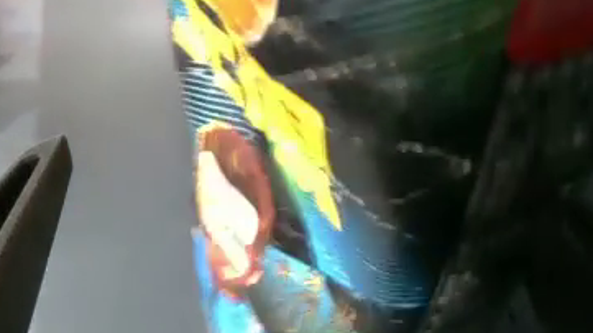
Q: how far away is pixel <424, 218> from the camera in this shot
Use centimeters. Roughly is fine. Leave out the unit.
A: 7
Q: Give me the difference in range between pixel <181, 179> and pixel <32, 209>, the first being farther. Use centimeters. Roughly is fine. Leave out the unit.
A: 13
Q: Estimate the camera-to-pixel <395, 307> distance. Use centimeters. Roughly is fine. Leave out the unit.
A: 8
